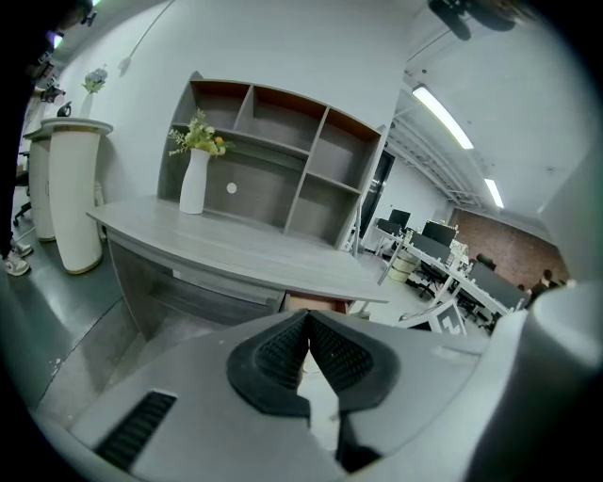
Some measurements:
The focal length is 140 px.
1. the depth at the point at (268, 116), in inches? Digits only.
20.1
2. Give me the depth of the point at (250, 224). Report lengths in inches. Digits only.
22.9
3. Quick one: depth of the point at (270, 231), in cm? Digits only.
58.9
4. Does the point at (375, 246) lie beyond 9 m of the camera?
no
